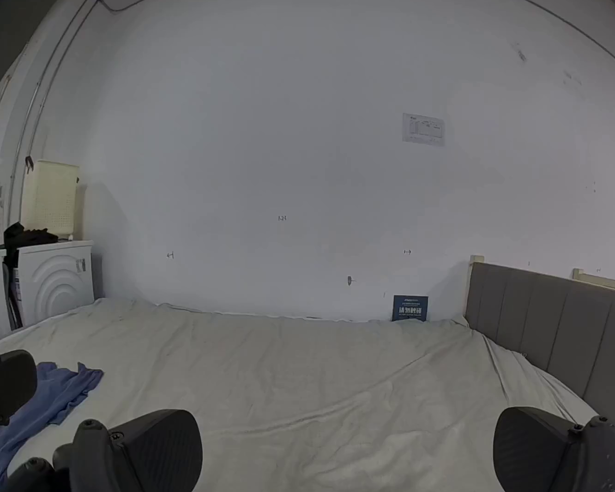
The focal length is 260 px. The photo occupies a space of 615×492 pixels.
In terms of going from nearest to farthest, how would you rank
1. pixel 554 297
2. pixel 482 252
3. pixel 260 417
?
pixel 260 417 → pixel 554 297 → pixel 482 252

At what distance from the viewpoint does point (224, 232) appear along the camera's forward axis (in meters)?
1.300

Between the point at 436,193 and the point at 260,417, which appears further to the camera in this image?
the point at 436,193

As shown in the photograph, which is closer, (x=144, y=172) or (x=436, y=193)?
(x=436, y=193)

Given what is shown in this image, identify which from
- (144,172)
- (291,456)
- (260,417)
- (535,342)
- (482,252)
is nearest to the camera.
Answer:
(291,456)

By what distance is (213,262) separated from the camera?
4.290 feet

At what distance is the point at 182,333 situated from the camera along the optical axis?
86.0 cm

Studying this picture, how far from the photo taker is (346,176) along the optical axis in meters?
1.220

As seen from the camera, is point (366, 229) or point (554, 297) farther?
point (366, 229)

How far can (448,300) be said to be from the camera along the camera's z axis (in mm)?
1154

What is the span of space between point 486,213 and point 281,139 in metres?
1.103

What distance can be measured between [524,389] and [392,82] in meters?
1.442

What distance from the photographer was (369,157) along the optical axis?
1.204 m

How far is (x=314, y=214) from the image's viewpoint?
1.240 metres

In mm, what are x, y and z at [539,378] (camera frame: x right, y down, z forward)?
(578, 320, 416)

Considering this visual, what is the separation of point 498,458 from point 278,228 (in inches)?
48.62

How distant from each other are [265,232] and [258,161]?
0.356 metres

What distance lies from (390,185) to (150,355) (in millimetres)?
1182

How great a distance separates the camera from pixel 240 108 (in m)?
1.284

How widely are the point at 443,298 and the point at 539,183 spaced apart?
35.77 inches

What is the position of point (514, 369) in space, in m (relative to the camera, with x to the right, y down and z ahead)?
(0.551, 0.323, 0.496)

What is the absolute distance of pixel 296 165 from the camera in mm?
1250

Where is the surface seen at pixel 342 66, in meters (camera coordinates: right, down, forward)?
(0.143, -0.972, 1.209)
